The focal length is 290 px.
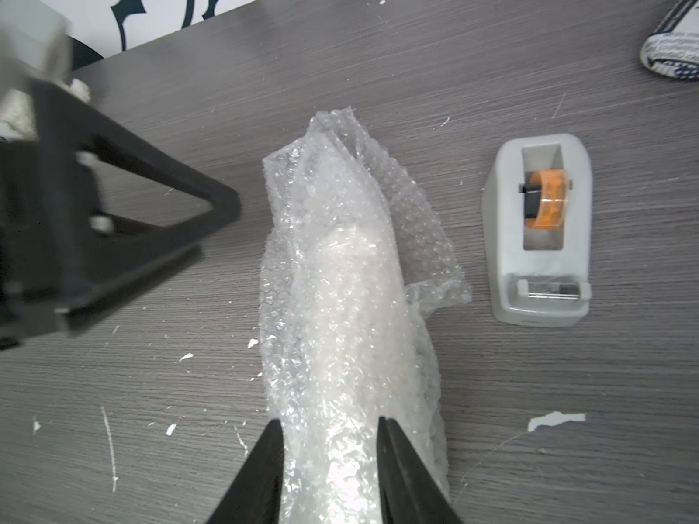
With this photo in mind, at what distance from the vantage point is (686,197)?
20.5 cm

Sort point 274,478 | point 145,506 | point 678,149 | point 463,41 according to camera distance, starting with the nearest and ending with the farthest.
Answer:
1. point 274,478
2. point 678,149
3. point 145,506
4. point 463,41

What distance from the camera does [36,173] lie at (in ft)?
0.307

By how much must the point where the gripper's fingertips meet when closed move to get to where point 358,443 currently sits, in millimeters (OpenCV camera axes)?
(7, 30, 46)

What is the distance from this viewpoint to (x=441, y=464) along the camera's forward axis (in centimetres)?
18.9

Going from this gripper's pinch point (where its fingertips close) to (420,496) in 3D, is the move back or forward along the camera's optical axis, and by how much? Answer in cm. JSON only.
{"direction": "back", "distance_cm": 3.1}

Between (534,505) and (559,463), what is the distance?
2.8 cm

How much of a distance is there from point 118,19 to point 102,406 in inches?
24.58

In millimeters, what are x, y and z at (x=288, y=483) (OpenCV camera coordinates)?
(-31, 107, 150)

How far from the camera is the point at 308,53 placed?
1.246 ft

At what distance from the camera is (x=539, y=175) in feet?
0.630

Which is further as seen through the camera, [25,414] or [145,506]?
[25,414]

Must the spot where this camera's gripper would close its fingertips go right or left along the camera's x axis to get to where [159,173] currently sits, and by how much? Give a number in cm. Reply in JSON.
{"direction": "left", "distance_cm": 6.9}

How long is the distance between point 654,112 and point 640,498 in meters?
0.242

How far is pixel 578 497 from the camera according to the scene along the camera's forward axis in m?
0.173

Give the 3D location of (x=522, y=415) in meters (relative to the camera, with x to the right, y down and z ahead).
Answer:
(0.111, 0.092, 0.193)

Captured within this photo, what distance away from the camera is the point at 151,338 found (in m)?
0.309

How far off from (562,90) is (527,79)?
3.1cm

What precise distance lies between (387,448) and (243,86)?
449 mm

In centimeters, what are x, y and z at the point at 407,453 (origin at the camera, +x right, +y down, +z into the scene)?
(1.5, 4.6, 7.6)

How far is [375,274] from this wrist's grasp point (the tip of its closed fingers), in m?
0.091

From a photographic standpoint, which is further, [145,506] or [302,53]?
[302,53]

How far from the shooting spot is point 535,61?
273mm

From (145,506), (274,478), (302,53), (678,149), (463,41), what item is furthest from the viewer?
(302,53)

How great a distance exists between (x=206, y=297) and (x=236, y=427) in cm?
12.4

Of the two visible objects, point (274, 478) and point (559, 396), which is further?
point (559, 396)

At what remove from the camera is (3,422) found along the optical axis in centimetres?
34.0
